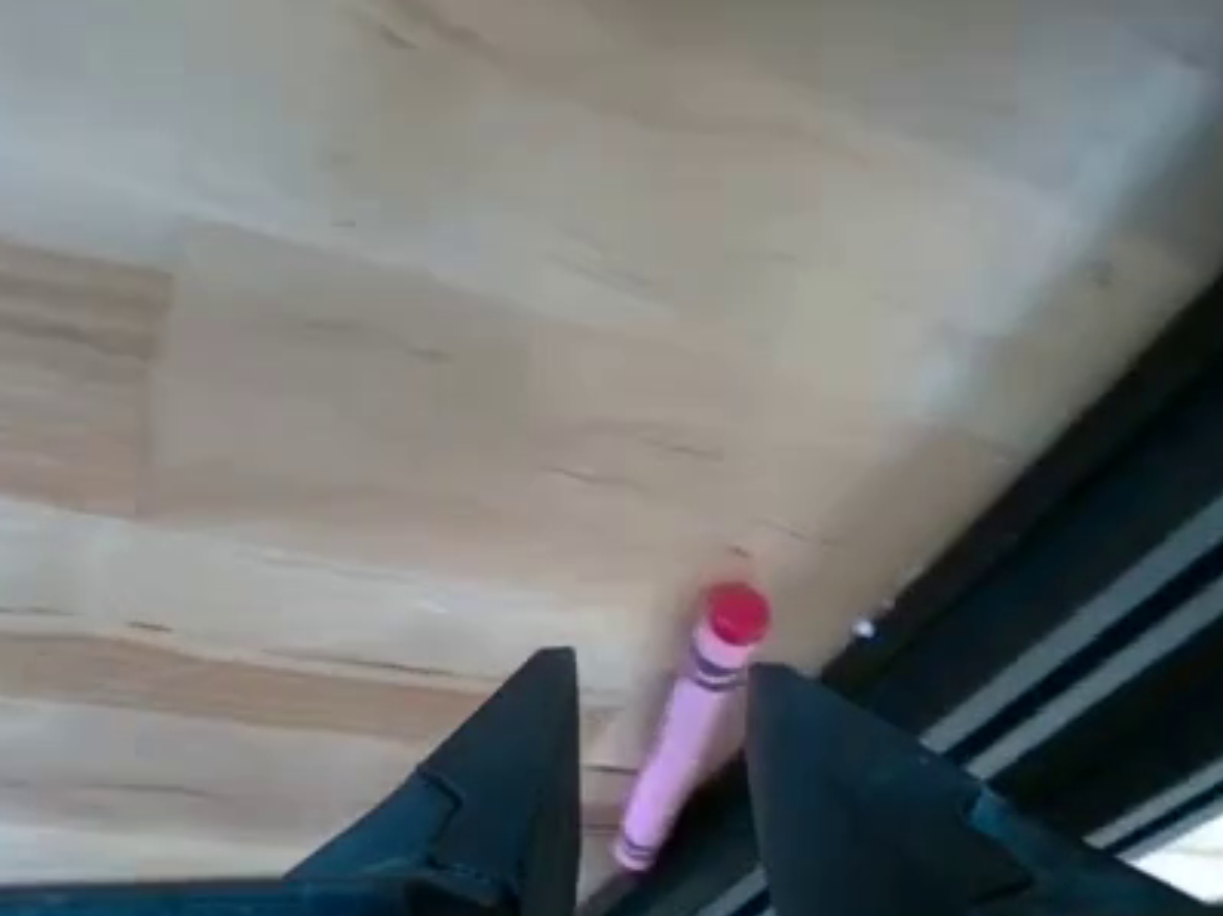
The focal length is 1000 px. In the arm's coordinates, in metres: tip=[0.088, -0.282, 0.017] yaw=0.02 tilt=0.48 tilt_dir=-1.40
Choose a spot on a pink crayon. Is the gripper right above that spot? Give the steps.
Pink crayon: pixel (678, 739)
Where the gripper would land: (665, 518)
Offset right in the picture ≈ 0.004 m
Offset up in the picture ≈ -0.047 m
Picture right, in the arm's axes = (cos(yaw), sin(yaw)) = (cos(0.02), sin(0.02)) = (1.000, 0.020)
Picture up, in the arm's axes = (-sin(yaw), cos(yaw)) = (-0.020, 1.000)
Move = offset right × picture right + offset up × picture up = 0.004 × (1.000, 0.020) + (-0.047) × (-0.020, 1.000) = (0.005, -0.047) m
Target = tip + move = (0.088, -0.282) + (0.005, -0.047) = (0.093, -0.329) m
Distance to move = √(0.005² + (-0.047)²) = 0.047 m
Lined up (within 0.02 m)? 0.047 ≥ 0.02, so no
